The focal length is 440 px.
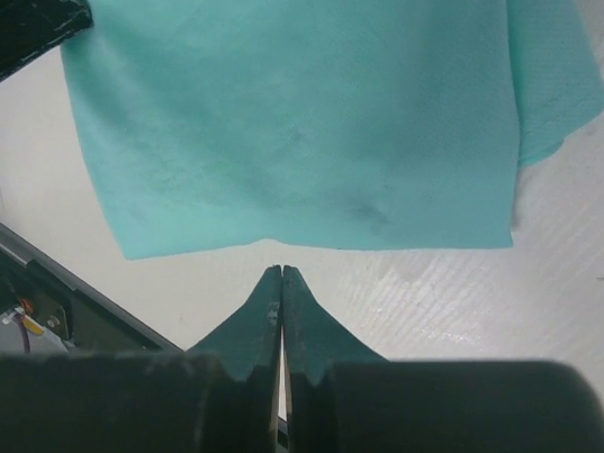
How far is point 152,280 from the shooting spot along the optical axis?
0.36 metres

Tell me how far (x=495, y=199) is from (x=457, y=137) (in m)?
0.03

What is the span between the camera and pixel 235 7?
17.7 cm

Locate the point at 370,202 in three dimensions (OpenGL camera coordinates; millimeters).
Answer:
(29, 10, -188)

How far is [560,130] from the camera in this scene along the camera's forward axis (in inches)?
6.30

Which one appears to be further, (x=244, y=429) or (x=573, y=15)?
(x=573, y=15)

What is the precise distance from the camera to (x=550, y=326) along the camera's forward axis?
8.33 inches

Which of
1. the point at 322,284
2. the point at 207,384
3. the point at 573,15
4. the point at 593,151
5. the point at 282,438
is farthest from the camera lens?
the point at 322,284

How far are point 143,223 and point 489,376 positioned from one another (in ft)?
0.77

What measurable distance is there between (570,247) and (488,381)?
7.30 inches

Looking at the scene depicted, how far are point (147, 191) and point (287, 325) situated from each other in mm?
161

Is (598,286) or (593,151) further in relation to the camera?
(598,286)

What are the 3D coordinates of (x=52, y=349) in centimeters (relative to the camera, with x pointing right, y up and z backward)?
(-32.2, -15.8, -55.1)

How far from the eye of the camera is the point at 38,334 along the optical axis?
55.1cm

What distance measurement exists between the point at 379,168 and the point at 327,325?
10.0 cm

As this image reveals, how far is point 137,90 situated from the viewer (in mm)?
213

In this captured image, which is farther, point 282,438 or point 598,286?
point 598,286

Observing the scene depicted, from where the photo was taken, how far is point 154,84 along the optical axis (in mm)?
209

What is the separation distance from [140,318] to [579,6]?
38.8 cm

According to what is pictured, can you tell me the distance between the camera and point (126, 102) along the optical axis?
21.7 centimetres

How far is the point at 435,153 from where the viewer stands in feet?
0.56

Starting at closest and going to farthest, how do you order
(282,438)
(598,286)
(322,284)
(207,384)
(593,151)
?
1. (207,384)
2. (282,438)
3. (593,151)
4. (598,286)
5. (322,284)

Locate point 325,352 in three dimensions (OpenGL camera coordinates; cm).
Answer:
(0.4, -2.3, -7.9)
